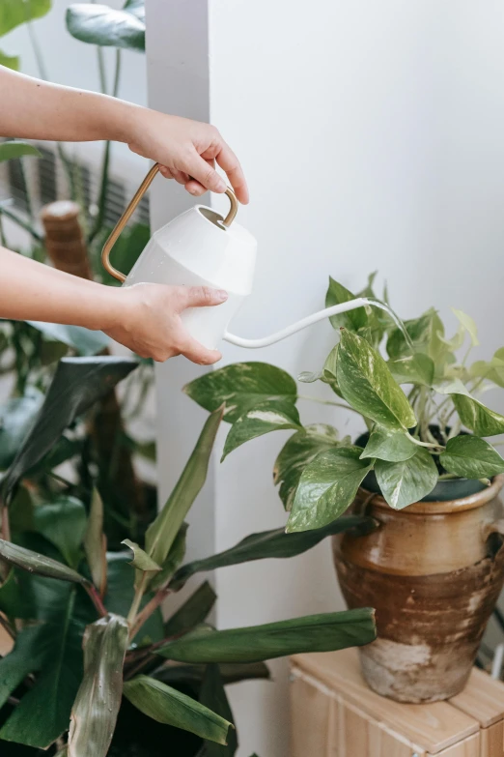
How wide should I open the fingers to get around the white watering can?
0.13 m
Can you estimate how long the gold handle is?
0.14 m
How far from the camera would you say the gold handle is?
1.28 m
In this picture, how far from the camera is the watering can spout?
1.32 m
